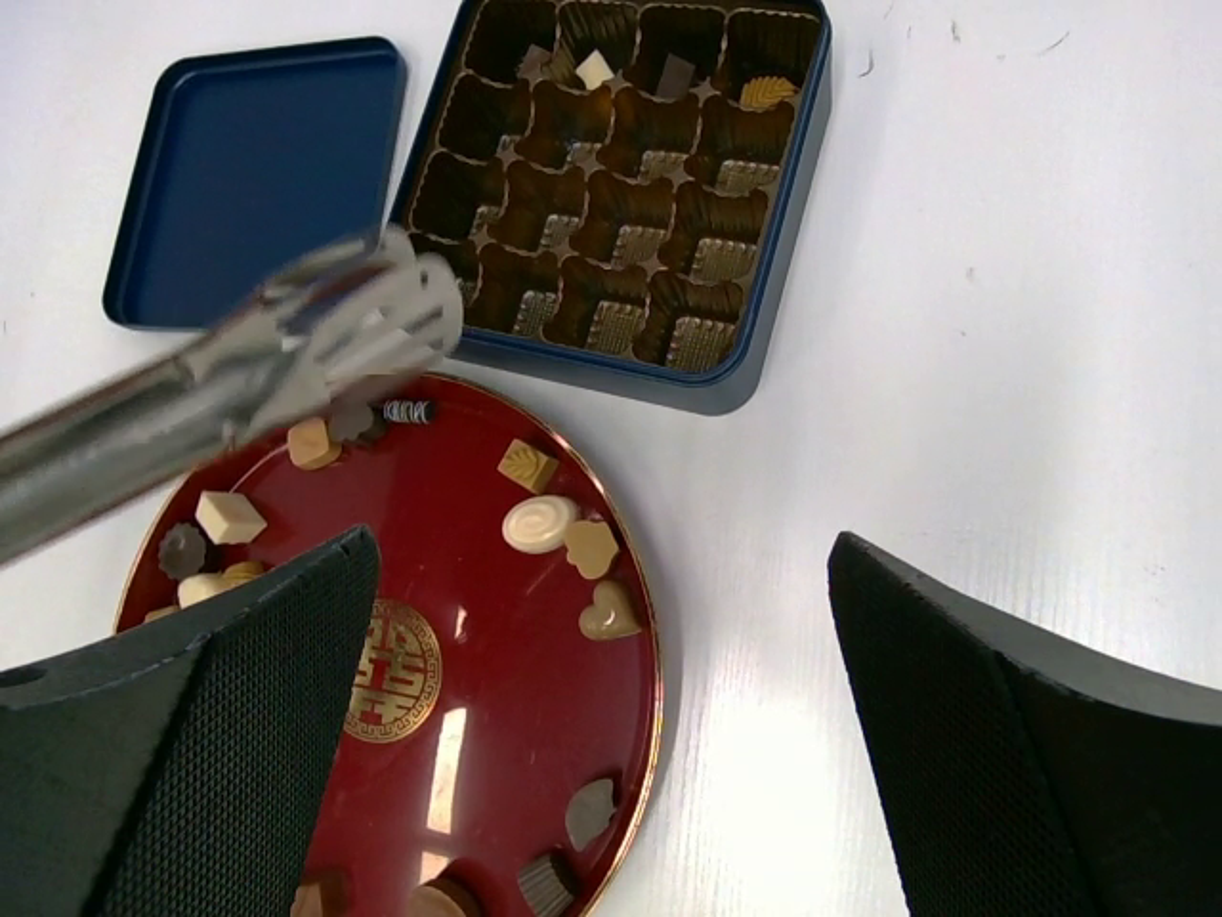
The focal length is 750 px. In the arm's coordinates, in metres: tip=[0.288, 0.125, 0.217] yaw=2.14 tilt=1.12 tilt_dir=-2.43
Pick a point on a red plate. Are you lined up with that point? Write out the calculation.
Red plate: pixel (541, 711)
Spot straight below the gripper: (737, 594)
Error right in the picture ≈ -0.092 m
Error up in the picture ≈ -0.054 m
Picture right, in the arm's axes = (cos(yaw), sin(yaw)) = (cos(2.14), sin(2.14)) = (-0.539, 0.842)
Picture up, in the arm's axes = (-sin(yaw), cos(yaw)) = (-0.842, -0.539)
Move = error right × picture right + error up × picture up = -0.092 × (-0.539, 0.842) + (-0.054) × (-0.842, -0.539) = (0.095, -0.048) m
New position = tip + move = (0.288, 0.125) + (0.095, -0.048) = (0.383, 0.077) m
Distance to move = √(0.095² + (-0.048)²) = 0.106 m
Lined up (within 0.02 m)? 0.106 ≥ 0.02, so no
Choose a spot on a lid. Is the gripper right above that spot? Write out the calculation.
Lid: pixel (264, 157)
Spot straight below the gripper: (737, 594)
Error right in the picture ≈ -0.285 m
Error up in the picture ≈ 0.274 m
Picture right, in the arm's axes = (cos(yaw), sin(yaw)) = (cos(2.14), sin(2.14)) = (-0.539, 0.842)
Picture up, in the arm's axes = (-sin(yaw), cos(yaw)) = (-0.842, -0.539)
Move = error right × picture right + error up × picture up = -0.285 × (-0.539, 0.842) + 0.274 × (-0.842, -0.539) = (-0.077, -0.388) m
New position = tip + move = (0.288, 0.125) + (-0.077, -0.388) = (0.211, -0.263) m
Distance to move = √((-0.077)² + (-0.388)²) = 0.396 m
Lined up (within 0.02 m)? 0.396 ≥ 0.02, so no
